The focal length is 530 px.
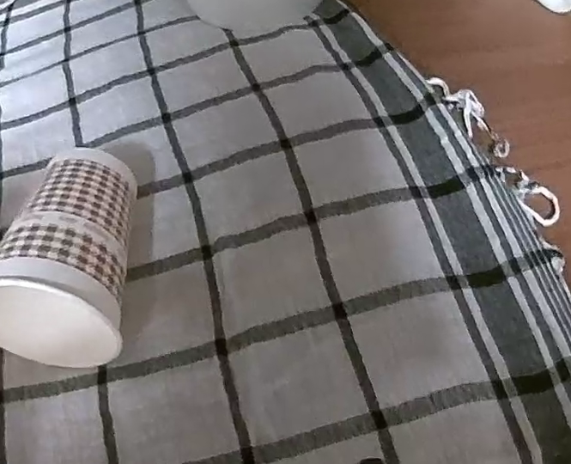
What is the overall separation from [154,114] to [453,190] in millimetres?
187

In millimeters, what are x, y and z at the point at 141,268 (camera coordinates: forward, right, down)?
(265, -74, 18)

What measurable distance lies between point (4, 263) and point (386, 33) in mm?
302

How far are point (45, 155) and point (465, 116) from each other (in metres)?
0.27

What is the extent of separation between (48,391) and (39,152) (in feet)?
0.55

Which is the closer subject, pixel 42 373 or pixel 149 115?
pixel 42 373

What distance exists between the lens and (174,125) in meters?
0.32

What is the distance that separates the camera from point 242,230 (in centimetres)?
27.3

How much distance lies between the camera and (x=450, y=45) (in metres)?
0.36

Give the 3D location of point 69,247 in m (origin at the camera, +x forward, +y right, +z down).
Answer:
(0.205, -0.088, 0.005)

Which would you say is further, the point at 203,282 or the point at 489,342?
the point at 203,282

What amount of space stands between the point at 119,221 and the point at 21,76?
0.727 ft

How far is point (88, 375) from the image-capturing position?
23.4cm

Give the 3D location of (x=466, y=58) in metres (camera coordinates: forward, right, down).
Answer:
(0.350, 0.132, -0.126)

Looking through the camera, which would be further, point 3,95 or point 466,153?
point 3,95

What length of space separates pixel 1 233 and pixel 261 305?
0.546 ft

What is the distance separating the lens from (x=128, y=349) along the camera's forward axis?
0.788 ft

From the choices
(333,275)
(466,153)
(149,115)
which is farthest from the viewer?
(149,115)

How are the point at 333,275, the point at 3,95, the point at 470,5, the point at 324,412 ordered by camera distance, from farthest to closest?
the point at 470,5, the point at 3,95, the point at 333,275, the point at 324,412

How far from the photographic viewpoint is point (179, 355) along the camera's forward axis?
237 mm

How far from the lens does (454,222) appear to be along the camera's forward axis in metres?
0.27

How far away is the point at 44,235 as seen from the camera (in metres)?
0.21

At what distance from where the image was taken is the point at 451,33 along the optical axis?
368mm
